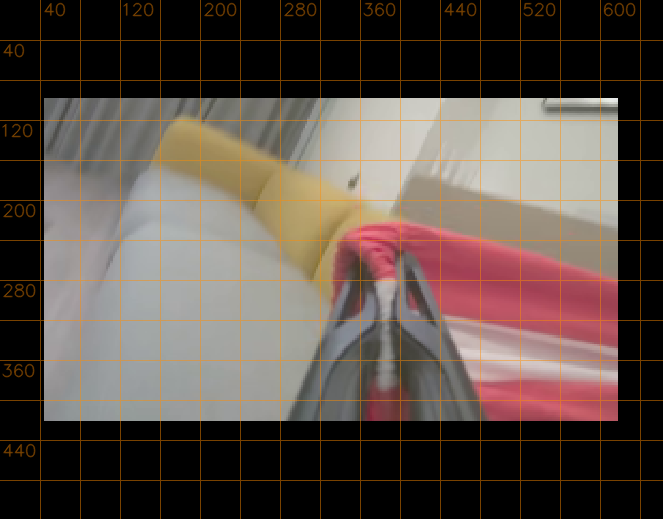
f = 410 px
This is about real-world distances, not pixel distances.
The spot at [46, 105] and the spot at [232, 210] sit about 1.88 metres from each other.
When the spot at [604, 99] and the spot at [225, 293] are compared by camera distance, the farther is the spot at [604, 99].
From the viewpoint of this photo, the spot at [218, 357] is 0.62 metres away.
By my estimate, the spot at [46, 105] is 2.85 metres from the camera.
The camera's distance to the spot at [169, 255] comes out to 0.98 metres.
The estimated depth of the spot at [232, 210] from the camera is 1.96 metres.
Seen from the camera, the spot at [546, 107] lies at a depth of 1.54 metres.
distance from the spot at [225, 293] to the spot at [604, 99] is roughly 1.43 metres
